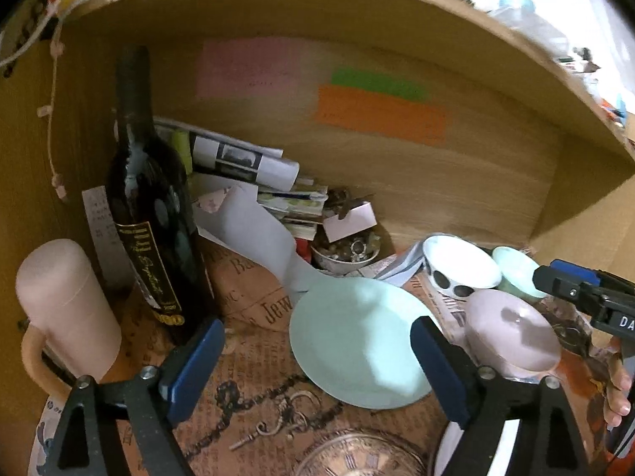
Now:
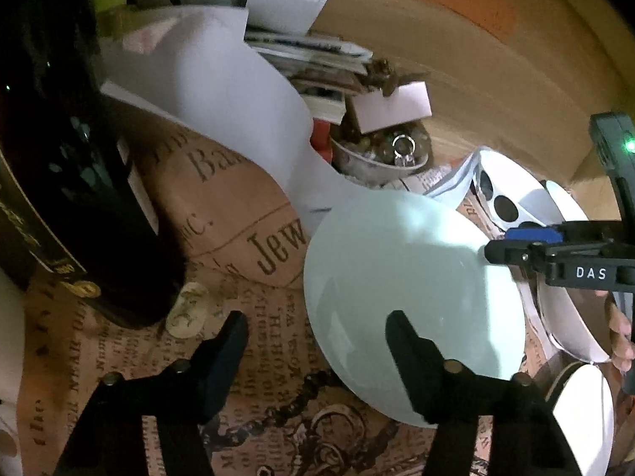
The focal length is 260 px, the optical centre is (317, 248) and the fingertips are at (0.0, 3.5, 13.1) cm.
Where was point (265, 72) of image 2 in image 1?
[267, 218]
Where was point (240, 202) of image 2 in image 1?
[257, 286]
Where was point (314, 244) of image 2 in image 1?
[296, 309]
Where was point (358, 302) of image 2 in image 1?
[321, 342]
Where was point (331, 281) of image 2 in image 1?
[305, 329]
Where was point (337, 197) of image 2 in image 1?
[313, 283]
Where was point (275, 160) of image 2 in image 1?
[274, 264]
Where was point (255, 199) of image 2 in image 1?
[265, 284]
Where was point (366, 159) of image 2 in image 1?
[332, 259]
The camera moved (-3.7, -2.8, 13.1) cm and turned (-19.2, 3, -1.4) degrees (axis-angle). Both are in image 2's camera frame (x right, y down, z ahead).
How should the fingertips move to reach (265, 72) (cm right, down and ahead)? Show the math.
Same point in image 1: (267, 218)
Lens distortion: too large to triangulate
Depth ≈ 11.2 cm
Right of the camera ≈ -2.7 cm
Down from the camera ≈ -9.3 cm
Offset = (right, down, depth) − fingertips = (-2.7, -9.3, 11.2) − (0.0, 3.5, 13.1) = (-2.7, -12.8, -1.9) cm
Between the fingers? no
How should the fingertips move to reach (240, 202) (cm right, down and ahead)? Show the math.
Same point in image 1: (257, 286)
Lens distortion: small
With the camera's turn undone = (257, 286) rotated by (19.2, -3, 1.4) degrees = (242, 196)
Parallax in y = 196 − 202 = -6 px, too small to triangulate
Depth ≈ 13.3 cm
Right of the camera ≈ -4.1 cm
Down from the camera ≈ -2.4 cm
Offset = (right, down, depth) − fingertips = (-4.1, -2.4, 13.3) − (0.0, 3.5, 13.1) = (-4.1, -5.9, 0.2) cm
Between the fingers? no
